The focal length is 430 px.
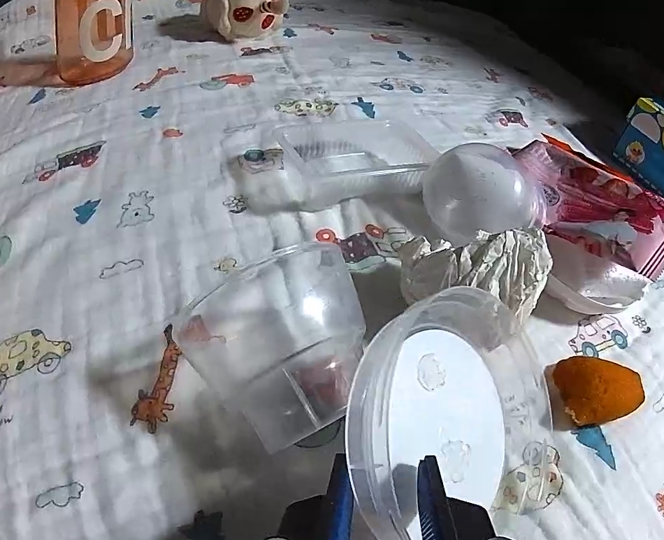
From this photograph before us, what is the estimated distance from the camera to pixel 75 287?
0.581 feet

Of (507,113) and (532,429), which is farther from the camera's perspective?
(507,113)

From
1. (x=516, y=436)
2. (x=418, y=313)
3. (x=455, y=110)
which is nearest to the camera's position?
(x=418, y=313)

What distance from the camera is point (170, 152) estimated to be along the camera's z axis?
9.98 inches

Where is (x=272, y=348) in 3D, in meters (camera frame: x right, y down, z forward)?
(-0.017, 0.022, 0.118)

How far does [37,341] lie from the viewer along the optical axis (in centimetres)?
15.5

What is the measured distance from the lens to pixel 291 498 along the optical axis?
0.428 feet

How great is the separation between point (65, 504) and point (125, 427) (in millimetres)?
38

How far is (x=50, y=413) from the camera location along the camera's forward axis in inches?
5.35

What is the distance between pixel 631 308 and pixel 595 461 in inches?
5.00

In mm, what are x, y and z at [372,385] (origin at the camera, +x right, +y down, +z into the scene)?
(11, 32, 115)

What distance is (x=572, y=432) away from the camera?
0.530ft

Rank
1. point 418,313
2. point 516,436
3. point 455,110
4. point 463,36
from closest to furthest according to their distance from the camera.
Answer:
point 418,313
point 516,436
point 455,110
point 463,36

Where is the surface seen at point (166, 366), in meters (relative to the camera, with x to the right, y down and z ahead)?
(-0.066, 0.035, 0.158)

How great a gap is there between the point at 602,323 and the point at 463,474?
150 mm

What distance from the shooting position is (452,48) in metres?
0.516

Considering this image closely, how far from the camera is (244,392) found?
119mm

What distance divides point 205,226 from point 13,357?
0.113m

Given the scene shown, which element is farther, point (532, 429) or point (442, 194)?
point (442, 194)

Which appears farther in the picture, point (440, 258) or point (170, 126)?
point (170, 126)

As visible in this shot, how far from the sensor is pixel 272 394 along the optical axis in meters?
0.118

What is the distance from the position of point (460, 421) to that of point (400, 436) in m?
0.028

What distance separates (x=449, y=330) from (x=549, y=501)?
0.273ft
